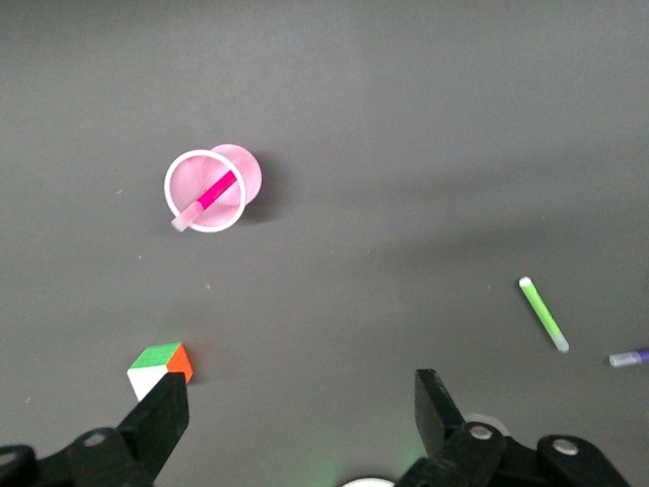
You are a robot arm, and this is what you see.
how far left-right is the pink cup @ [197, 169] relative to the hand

Left 152 mm

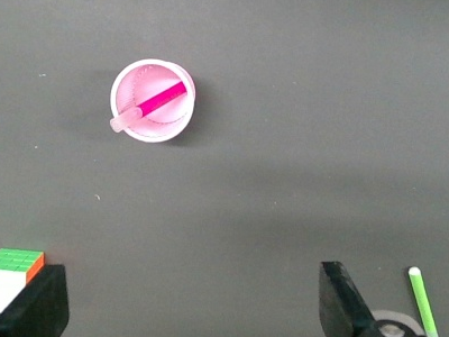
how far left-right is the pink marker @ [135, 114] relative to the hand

Left 85 mm

